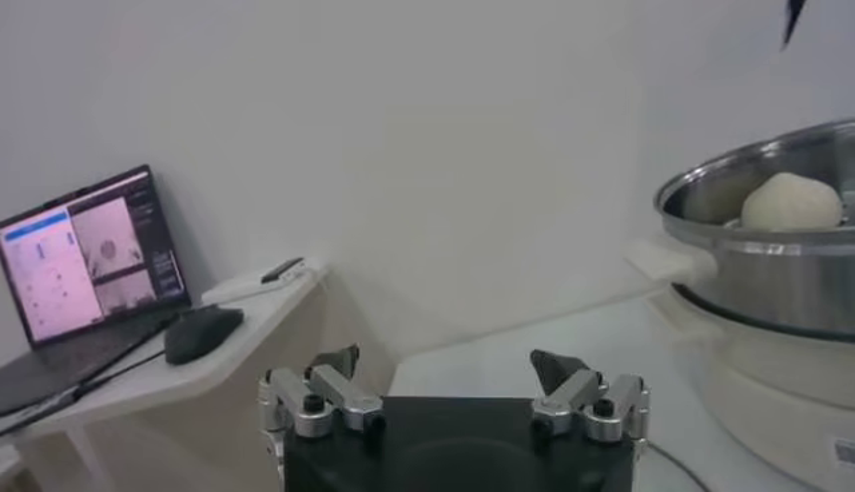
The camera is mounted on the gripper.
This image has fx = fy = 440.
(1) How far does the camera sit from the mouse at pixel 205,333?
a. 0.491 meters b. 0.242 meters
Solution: a.
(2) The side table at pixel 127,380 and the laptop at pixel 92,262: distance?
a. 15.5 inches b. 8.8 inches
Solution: a.
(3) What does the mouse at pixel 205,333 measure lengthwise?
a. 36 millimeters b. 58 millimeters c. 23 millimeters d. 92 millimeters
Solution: d.
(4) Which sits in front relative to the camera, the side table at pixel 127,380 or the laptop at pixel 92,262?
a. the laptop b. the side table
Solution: b.
